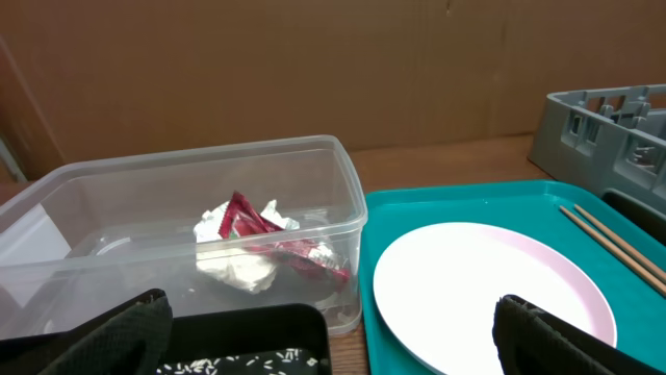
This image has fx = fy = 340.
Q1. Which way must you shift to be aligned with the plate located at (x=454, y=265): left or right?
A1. From what I can see, right.

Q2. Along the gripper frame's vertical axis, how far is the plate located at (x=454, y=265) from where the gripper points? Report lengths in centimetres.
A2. Shift 14 cm down.

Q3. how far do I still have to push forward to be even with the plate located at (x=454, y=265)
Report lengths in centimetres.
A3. 20 cm more.

